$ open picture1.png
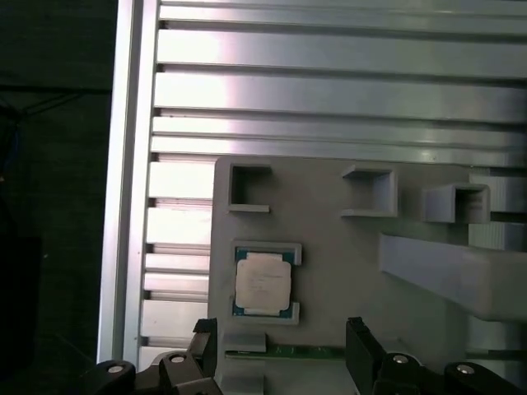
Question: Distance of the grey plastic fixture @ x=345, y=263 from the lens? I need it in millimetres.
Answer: 275mm

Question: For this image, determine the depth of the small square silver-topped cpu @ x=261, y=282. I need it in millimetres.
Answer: 259mm

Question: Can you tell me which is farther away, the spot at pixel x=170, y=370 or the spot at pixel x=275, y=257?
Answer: the spot at pixel x=275, y=257

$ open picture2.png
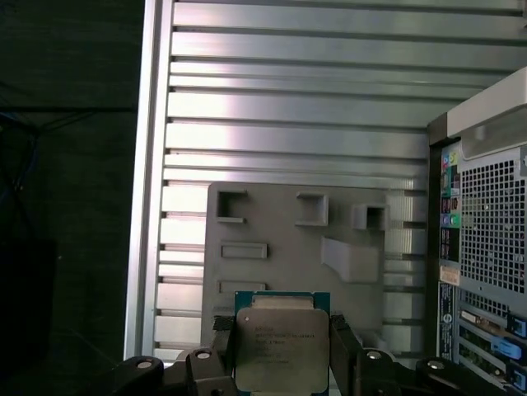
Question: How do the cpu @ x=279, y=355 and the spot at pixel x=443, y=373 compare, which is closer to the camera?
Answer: the spot at pixel x=443, y=373

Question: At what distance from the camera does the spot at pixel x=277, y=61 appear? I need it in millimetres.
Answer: 418mm

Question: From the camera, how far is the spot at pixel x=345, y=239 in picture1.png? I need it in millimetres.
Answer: 276mm

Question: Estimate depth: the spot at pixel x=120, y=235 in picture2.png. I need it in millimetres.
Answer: 1250mm

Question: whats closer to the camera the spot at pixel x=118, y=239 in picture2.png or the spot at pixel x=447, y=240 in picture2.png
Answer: the spot at pixel x=447, y=240 in picture2.png

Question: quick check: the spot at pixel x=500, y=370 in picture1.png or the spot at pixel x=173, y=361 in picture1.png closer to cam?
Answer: the spot at pixel x=173, y=361 in picture1.png

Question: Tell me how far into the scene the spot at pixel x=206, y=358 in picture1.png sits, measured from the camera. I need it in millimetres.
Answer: 119mm

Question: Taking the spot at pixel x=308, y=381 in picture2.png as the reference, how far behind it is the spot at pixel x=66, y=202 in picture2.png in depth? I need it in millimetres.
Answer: 1115mm

